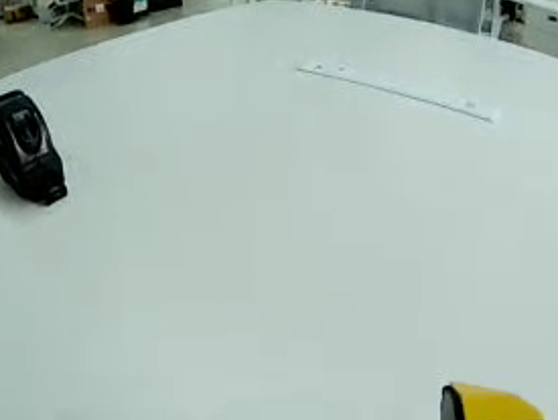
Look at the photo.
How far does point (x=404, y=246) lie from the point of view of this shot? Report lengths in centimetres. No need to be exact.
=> Close to 30 centimetres.
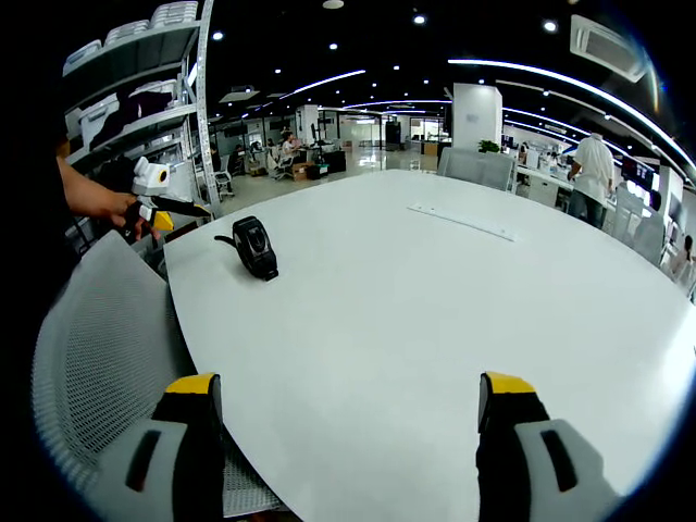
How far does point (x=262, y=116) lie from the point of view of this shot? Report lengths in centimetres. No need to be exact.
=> Close to 500 centimetres.
